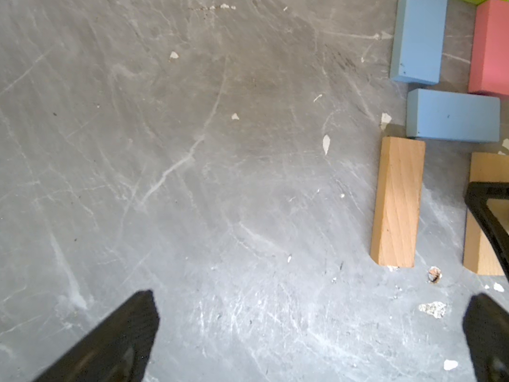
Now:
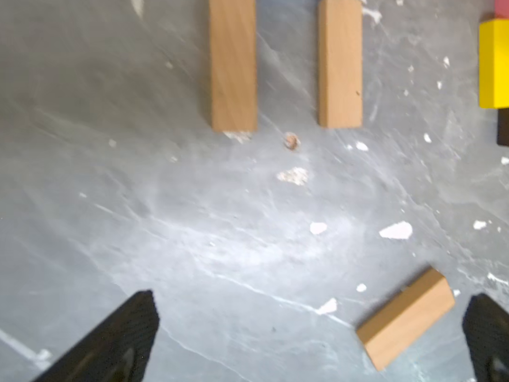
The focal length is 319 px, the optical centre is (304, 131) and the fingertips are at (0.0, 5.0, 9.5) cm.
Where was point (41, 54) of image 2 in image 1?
[251, 179]
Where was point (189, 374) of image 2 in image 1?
out of view
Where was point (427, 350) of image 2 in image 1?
out of view
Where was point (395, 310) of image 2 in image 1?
out of view
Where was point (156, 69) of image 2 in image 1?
[332, 198]
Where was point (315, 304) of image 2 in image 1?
out of view
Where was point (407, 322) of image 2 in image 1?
out of view
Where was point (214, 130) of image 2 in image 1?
[375, 260]
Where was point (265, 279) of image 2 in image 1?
out of view
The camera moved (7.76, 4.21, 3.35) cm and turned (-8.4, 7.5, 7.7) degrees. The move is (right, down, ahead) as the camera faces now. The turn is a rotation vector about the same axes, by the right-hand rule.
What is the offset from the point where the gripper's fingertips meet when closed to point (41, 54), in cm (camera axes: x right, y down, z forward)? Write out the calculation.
Match in image 1: (251, 179)
Lens distortion: small
Corrected for the turn = (251, 179) rotated by (8.4, -7.5, -7.7) degrees = (212, 142)
Disparity in x = 212 - 41 = 171 px
Pixels from centre = 212 - 304 = -92 px
Depth = (focal length * move right - pixels from centre * move ahead) / disparity = (319 * 7.76 - (-92) * 3.35) / 171 = (2475.44 - (-308.2)) / 171 = 2783.64 / 171 = 16.3 cm
Right of the camera ~ -13.5 cm
Down from the camera ~ -3.7 cm
From the fingertips = (right, down, depth) - fingertips = (-13.5, -3.7, 16.3) - (0.0, 5.0, 9.5) = (-13.5, -8.7, 6.8) cm
Between the fingers? no
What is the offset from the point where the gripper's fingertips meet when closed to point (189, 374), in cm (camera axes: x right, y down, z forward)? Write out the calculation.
Match in image 1: out of view, so can't triangulate
Depth ~ 19.7 cm
Right of the camera ~ -7.1 cm
Down from the camera ~ 14.1 cm
From the fingertips = (right, down, depth) - fingertips = (-7.1, 14.1, 19.7) - (0.0, 5.0, 9.5) = (-7.1, 9.1, 10.2) cm
Between the fingers? no
